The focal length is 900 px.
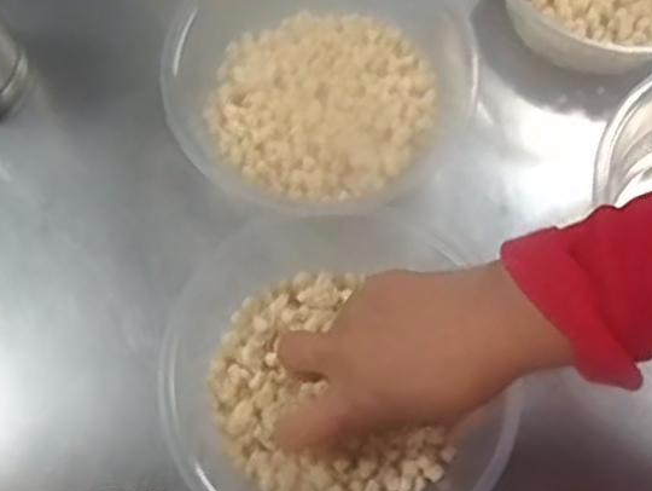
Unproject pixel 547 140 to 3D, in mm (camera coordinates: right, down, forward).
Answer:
(141, -66, 566)

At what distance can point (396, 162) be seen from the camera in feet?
1.63

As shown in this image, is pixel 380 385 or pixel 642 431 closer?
pixel 380 385

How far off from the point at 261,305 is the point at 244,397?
0.05 metres

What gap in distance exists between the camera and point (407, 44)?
0.53m

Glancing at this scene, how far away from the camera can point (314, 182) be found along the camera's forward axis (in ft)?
1.66

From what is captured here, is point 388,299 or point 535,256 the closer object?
point 535,256

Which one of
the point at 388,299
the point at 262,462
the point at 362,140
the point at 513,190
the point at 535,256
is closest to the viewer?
the point at 535,256

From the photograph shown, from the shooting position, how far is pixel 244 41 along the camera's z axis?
0.53m

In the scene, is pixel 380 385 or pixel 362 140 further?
pixel 362 140

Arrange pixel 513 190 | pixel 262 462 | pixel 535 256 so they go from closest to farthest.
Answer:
pixel 535 256 → pixel 262 462 → pixel 513 190

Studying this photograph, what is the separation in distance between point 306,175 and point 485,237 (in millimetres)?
115

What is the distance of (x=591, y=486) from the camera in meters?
0.48

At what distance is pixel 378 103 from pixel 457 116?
6.6 cm

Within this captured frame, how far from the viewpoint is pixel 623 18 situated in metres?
0.53

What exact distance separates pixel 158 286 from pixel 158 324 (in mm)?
23

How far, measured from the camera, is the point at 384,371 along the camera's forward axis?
39.6cm

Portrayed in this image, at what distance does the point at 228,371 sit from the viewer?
18.17 inches

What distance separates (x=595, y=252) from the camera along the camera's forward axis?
1.158 feet

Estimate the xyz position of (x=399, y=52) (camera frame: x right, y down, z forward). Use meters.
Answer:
(0.043, -0.113, 0.525)

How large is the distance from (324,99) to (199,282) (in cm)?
12.6

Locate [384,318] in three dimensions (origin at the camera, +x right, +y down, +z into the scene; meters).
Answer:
(0.026, 0.033, 0.405)
